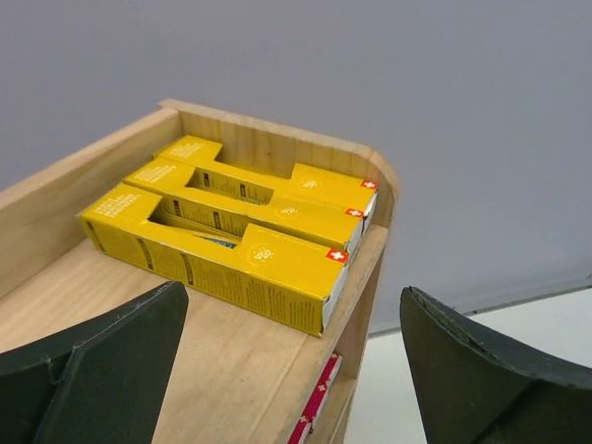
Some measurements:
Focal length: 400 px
the yellow toothpaste carton at (353, 193) forward separation from fingertips along the tool axis	4.3 inches
the yellow toothpaste carton at (353, 193) L/R of the jaws	right
